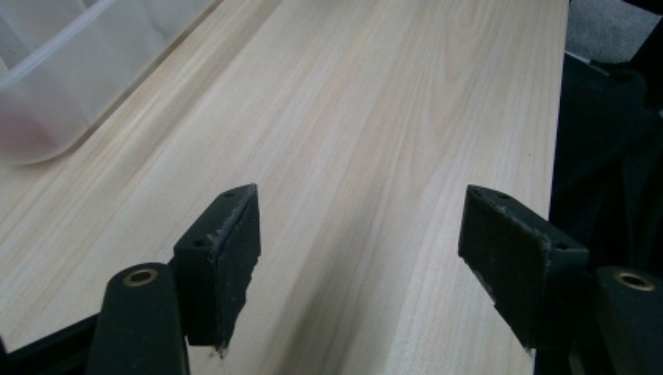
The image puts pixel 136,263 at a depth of 14 centimeters.
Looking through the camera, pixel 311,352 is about 13 centimeters away.
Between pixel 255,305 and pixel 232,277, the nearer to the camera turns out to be pixel 232,277.
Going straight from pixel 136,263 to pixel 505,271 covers 13 centimeters.
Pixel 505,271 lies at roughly 8 centimeters from the camera.
